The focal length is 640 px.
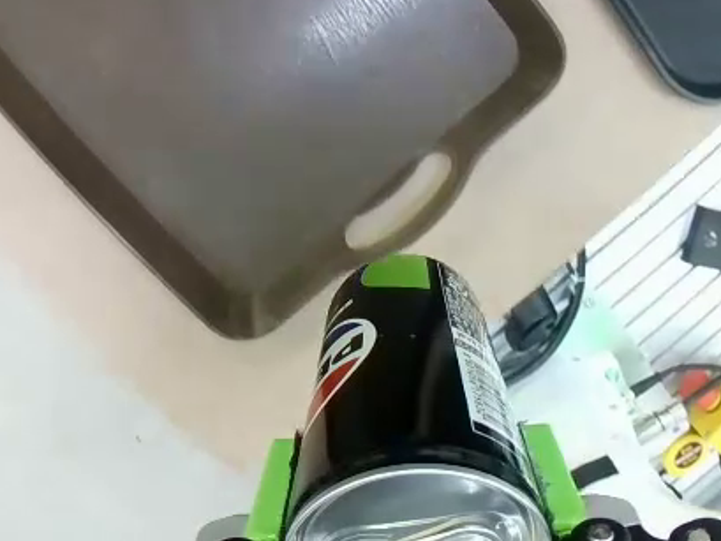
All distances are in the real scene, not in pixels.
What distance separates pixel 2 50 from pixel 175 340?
0.23 m

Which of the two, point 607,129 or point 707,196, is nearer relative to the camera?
point 607,129

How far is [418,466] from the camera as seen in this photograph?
104 mm

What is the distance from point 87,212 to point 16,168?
6.0cm

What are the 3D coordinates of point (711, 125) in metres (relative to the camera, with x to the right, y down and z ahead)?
(0.251, -0.104, 0.403)

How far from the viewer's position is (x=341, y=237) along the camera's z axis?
0.41 metres

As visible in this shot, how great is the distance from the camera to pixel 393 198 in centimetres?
40.4

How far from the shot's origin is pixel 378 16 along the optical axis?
36.7 cm

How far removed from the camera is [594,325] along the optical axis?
60.5 centimetres

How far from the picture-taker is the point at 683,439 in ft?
2.14

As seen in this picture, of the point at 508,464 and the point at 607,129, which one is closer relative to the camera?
the point at 508,464

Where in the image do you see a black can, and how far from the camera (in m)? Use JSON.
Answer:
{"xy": [406, 388], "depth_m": 0.127}

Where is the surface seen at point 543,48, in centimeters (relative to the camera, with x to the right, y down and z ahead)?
(11.2, -13.7, 36.6)

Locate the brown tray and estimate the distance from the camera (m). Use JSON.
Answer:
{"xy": [230, 104], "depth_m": 0.380}

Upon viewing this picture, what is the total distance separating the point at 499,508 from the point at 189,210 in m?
0.34

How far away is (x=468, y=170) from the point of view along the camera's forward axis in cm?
38.0

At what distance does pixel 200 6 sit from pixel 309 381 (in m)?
0.27

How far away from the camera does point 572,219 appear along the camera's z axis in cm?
42.4

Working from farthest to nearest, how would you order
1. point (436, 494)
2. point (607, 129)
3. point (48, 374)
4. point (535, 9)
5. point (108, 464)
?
point (108, 464) > point (48, 374) > point (607, 129) > point (535, 9) > point (436, 494)
